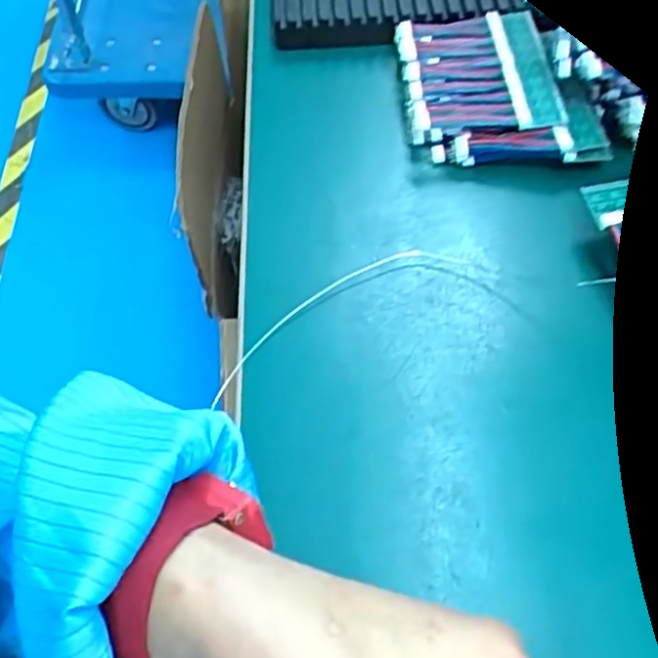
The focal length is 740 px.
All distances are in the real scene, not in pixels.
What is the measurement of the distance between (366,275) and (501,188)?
94 millimetres

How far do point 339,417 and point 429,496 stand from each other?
0.052 m

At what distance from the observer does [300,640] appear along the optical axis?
0.596ft

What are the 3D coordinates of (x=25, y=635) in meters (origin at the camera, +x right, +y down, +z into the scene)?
(-0.076, 0.077, 0.185)

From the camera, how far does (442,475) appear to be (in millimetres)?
314

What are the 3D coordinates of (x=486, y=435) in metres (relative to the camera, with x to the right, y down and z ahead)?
(0.069, 0.047, 0.328)

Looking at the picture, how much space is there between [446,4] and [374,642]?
394 millimetres

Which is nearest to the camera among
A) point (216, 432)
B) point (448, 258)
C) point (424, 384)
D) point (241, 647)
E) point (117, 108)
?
point (241, 647)

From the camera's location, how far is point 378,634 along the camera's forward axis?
0.188 meters

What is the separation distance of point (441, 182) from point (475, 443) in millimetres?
160

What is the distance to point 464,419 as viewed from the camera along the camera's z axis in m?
0.331

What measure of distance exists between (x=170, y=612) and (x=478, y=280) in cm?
23.4

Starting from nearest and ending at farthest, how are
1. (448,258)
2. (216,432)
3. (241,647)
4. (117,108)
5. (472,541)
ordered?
1. (241,647)
2. (216,432)
3. (472,541)
4. (448,258)
5. (117,108)

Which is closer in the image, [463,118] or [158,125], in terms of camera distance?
[463,118]

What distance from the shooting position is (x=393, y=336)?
0.351 m

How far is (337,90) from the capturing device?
49.5 cm

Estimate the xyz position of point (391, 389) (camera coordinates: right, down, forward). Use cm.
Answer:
(2.8, 2.8, 33.7)

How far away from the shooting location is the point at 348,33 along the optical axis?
0.466 m

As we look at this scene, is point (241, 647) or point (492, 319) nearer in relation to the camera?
point (241, 647)

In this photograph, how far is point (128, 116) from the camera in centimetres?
148.7

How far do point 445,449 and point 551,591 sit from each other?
7.0 centimetres

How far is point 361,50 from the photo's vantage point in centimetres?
46.8

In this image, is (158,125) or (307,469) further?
(158,125)
